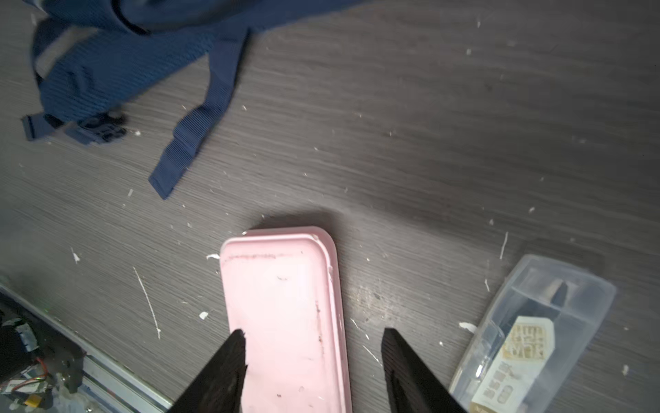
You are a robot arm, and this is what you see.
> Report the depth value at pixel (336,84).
167 mm
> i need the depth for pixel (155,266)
247 mm
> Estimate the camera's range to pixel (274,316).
170 mm
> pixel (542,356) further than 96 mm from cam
yes
